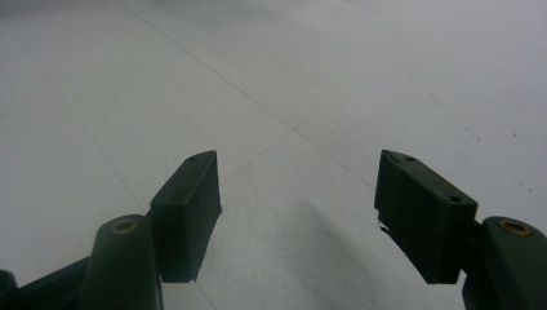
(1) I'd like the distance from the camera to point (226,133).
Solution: 174 millimeters
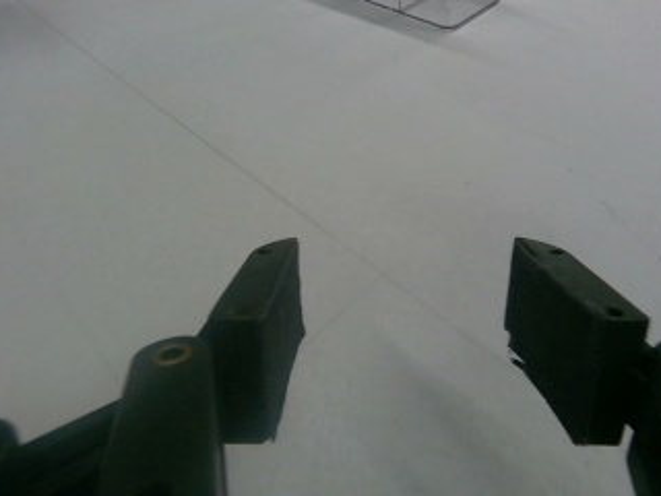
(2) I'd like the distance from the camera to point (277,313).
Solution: 81 millimeters
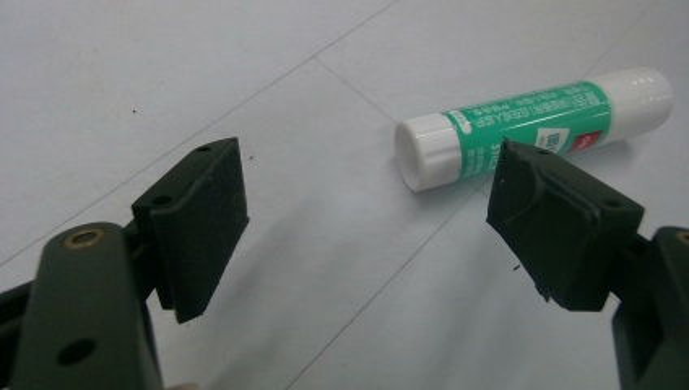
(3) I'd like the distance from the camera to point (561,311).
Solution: 115 millimeters
